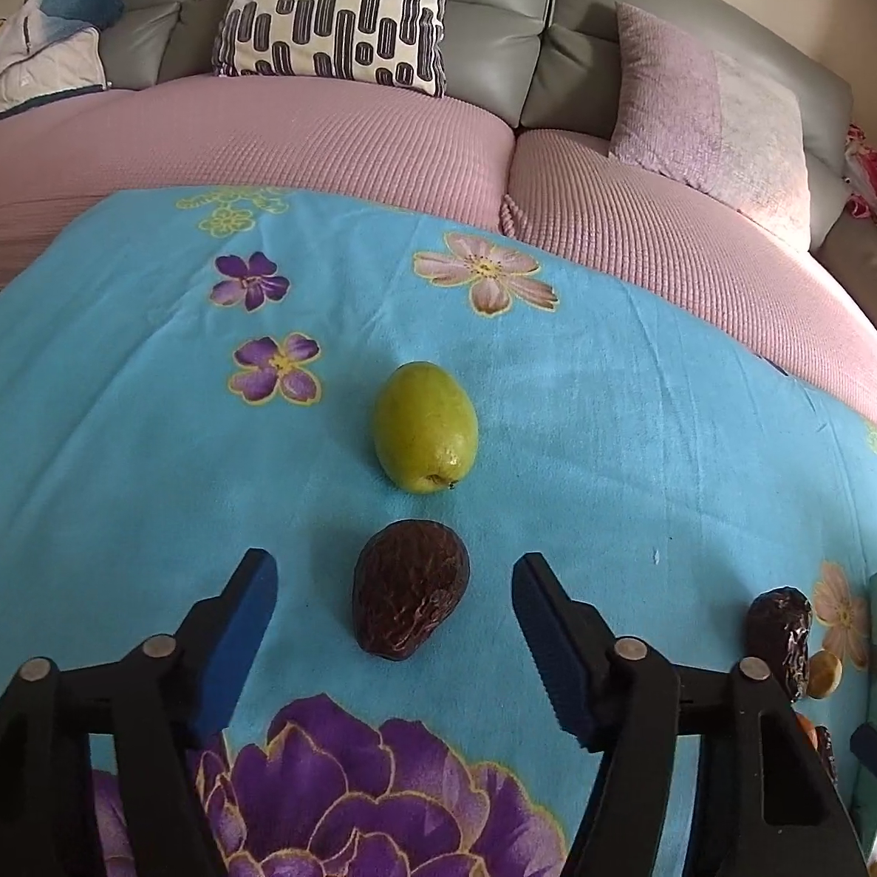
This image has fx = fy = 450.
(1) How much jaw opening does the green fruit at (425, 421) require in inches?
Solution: 1.5 in.
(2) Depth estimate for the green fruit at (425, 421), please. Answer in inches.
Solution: 6.1 in.
